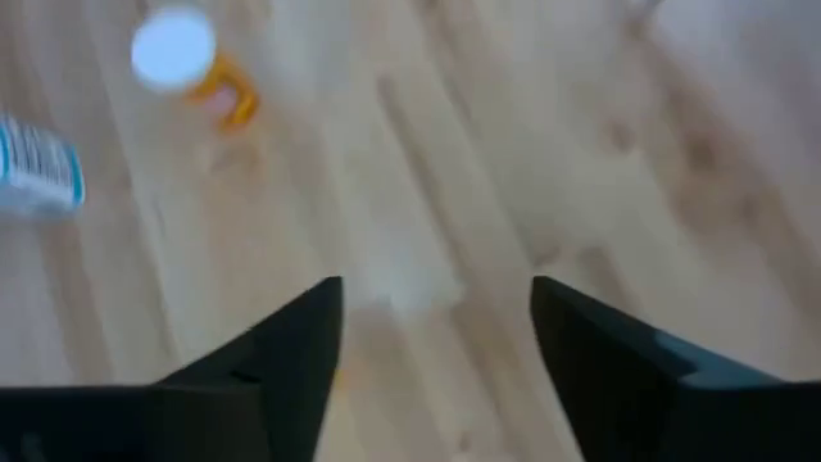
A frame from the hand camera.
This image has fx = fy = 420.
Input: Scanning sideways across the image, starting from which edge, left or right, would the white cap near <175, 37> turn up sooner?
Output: left
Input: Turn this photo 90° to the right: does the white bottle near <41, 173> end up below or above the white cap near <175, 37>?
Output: above
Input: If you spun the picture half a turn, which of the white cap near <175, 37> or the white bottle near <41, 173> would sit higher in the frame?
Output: the white bottle
